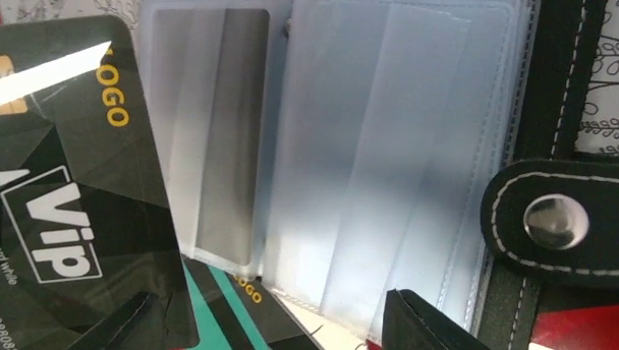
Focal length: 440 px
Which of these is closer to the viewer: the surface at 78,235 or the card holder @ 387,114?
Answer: the surface at 78,235
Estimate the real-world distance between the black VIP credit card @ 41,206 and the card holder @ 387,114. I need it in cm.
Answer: ~8.5cm
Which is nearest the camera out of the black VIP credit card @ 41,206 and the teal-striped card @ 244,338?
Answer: the black VIP credit card
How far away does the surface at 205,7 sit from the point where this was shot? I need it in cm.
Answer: ~14.1cm
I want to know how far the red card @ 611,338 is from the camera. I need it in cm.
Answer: ~10.6cm
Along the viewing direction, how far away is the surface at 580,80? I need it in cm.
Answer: ~9.9cm
